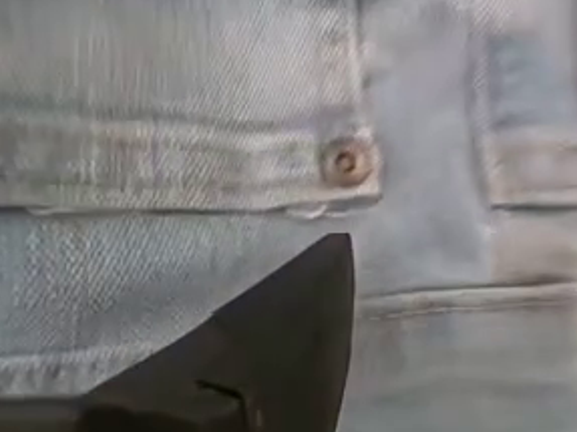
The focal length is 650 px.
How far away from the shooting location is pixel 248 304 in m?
0.081

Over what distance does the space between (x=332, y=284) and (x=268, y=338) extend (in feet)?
0.074

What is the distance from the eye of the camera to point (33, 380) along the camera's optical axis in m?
0.111

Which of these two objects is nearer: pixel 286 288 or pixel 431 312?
pixel 286 288

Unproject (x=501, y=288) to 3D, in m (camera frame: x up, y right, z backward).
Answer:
(-0.015, 0.043, -0.129)

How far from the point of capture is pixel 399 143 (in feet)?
0.419

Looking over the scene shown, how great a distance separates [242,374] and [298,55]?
73 millimetres

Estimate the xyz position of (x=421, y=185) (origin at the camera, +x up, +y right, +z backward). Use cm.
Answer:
(0.6, 2.7, -12.8)

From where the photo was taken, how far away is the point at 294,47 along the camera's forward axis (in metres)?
0.122

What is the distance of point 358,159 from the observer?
12.5 centimetres

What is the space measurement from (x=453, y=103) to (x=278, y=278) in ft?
0.201

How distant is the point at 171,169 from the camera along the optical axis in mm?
114

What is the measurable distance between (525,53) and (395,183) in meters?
0.040

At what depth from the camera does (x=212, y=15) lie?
0.117 metres

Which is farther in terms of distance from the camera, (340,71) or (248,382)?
(340,71)

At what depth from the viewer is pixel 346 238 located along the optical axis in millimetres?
104

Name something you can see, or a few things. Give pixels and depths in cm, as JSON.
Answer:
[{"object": "riveted pocket", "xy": [129, 143], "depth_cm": 11.2}]
